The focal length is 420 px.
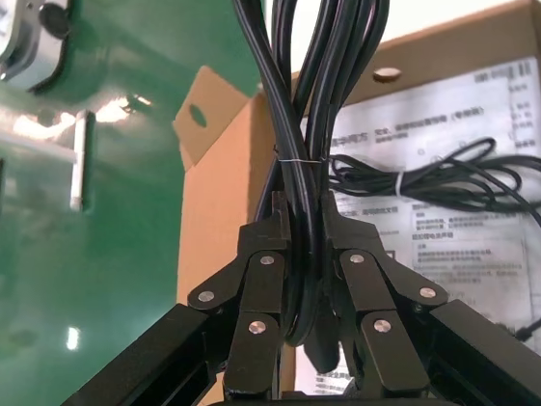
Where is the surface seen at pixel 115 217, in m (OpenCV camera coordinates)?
(-0.612, 0.057, 1.663)

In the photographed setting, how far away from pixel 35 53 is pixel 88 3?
1.204 ft

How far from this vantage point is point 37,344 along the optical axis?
1766 millimetres

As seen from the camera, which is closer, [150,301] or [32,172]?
[150,301]

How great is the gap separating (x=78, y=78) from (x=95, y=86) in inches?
6.28

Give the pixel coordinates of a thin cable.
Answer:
[455,173]

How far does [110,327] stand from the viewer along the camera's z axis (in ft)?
5.100

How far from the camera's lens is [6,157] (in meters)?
2.240

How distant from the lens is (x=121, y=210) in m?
1.652

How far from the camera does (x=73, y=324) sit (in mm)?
1666

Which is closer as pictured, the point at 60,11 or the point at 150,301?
the point at 150,301

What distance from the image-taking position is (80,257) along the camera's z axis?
1.729m

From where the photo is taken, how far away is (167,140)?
1590mm

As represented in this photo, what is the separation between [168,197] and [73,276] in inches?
22.82

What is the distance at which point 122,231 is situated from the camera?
162.4cm

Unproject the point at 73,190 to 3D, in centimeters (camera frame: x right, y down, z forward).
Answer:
(-84.2, -5.4, 180.5)

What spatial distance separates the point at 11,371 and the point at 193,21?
1.676 m
